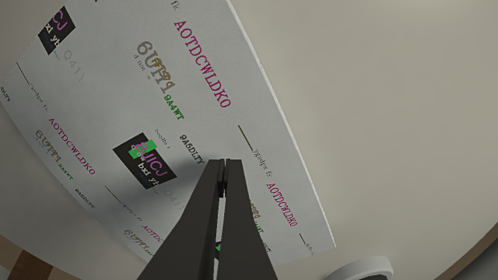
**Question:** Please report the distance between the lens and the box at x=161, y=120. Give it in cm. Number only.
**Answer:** 11

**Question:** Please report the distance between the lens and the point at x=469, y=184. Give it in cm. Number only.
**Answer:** 18

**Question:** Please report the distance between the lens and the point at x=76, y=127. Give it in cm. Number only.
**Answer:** 11

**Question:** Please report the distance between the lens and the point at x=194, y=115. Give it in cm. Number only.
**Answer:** 11

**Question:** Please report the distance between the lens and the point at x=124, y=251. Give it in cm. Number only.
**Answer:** 21

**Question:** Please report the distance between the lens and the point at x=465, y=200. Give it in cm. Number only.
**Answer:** 20

